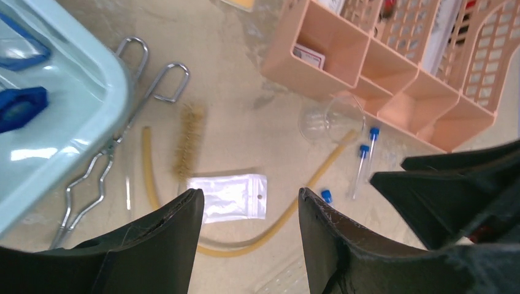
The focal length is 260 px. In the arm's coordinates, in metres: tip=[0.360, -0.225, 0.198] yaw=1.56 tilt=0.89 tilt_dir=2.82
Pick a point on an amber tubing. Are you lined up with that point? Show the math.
Amber tubing: at (319, 173)
Where the gripper would land if lowered straight down: (203, 170)
Offset right in the picture: about 0.161 m
Offset up in the picture: about -0.007 m
Picture right, in the arm's axes = (cos(yaw), sin(yaw)) = (cos(1.56), sin(1.56)) = (0.011, 1.000)
Picture up, in the arm's axes = (-sin(yaw), cos(yaw)) = (-1.000, 0.011)
Move = offset right * picture right + offset up * picture up = 0.161 * (0.011, 1.000) + (-0.007) * (-1.000, 0.011) = (0.009, 0.161) m
Goal = tip + move = (0.360, -0.225) + (0.009, 0.161) = (0.369, -0.064) m
Length of the move = sqrt(0.009^2 + 0.161^2) = 0.161 m
Lined up (within 0.02 m)? 0.161 >= 0.02, so no
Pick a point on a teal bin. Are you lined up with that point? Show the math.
Teal bin: at (92, 92)
Where the gripper would land if lowered straight down: (203, 170)
Offset right in the picture: about -0.115 m
Offset up in the picture: about 0.085 m
Picture right, in the arm's axes = (cos(yaw), sin(yaw)) = (cos(1.56), sin(1.56)) = (0.011, 1.000)
Picture up, in the arm's axes = (-sin(yaw), cos(yaw)) = (-1.000, 0.011)
Move = offset right * picture right + offset up * picture up = -0.115 * (0.011, 1.000) + 0.085 * (-1.000, 0.011) = (-0.086, -0.114) m
Goal = tip + move = (0.360, -0.225) + (-0.086, -0.114) = (0.274, -0.339) m
Length of the move = sqrt((-0.086)^2 + (-0.114)^2) = 0.143 m
Lined up (within 0.02 m)? 0.143 >= 0.02, so no
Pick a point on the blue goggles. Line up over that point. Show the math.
Blue goggles: at (18, 104)
Where the gripper would land if lowered straight down: (203, 170)
Offset right in the picture: about -0.171 m
Offset up in the picture: about 0.067 m
Picture right, in the arm's axes = (cos(yaw), sin(yaw)) = (cos(1.56), sin(1.56)) = (0.011, 1.000)
Picture up, in the arm's axes = (-sin(yaw), cos(yaw)) = (-1.000, 0.011)
Move = offset right * picture right + offset up * picture up = -0.171 * (0.011, 1.000) + 0.067 * (-1.000, 0.011) = (-0.069, -0.170) m
Goal = tip + move = (0.360, -0.225) + (-0.069, -0.170) = (0.291, -0.395) m
Length of the move = sqrt((-0.069)^2 + (-0.170)^2) = 0.183 m
Already lined up (within 0.02 m)? 0.183 >= 0.02, so no
